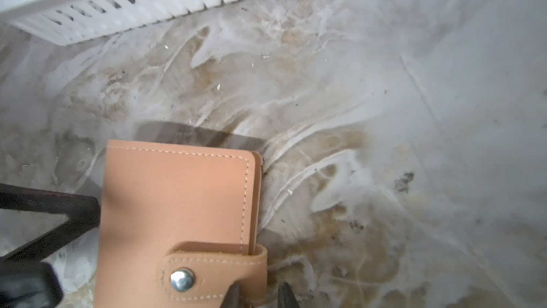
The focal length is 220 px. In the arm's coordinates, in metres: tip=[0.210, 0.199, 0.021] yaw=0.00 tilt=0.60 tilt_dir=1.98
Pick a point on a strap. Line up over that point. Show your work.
Strap: at (212, 264)
Going straight down, the gripper lands at: (261, 296)
Error right in the picture ≈ -0.018 m
Error up in the picture ≈ 0.013 m
Picture right, in the arm's axes = (cos(yaw), sin(yaw)) = (cos(0.00), sin(0.00)) = (1.000, 0.000)
Picture up, in the arm's axes = (-sin(yaw), cos(yaw)) = (0.000, 1.000)
Move = error right · picture right + error up · picture up = -0.018 · (1.000, 0.000) + 0.013 · (0.000, 1.000) = (-0.018, 0.013) m
Target = tip + move = (0.210, 0.199) + (-0.018, 0.013) = (0.192, 0.212) m
Distance to move = √((-0.018)² + 0.013²) = 0.022 m
Lined up already (within 0.02 m)? 0.022 ≥ 0.02, so no
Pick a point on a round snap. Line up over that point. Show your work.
Round snap: at (182, 278)
Going straight down, the gripper lands at: (261, 296)
Error right in the picture ≈ -0.031 m
Error up in the picture ≈ 0.007 m
Picture right, in the arm's axes = (cos(yaw), sin(yaw)) = (cos(0.00), sin(0.00)) = (1.000, 0.000)
Picture up, in the arm's axes = (-sin(yaw), cos(yaw)) = (0.000, 1.000)
Move = error right · picture right + error up · picture up = -0.031 · (1.000, 0.000) + 0.007 · (0.000, 1.000) = (-0.031, 0.007) m
Target = tip + move = (0.210, 0.199) + (-0.031, 0.007) = (0.179, 0.206) m
Distance to move = √((-0.031)² + 0.007²) = 0.032 m
Lined up already (within 0.02 m)? 0.032 ≥ 0.02, so no
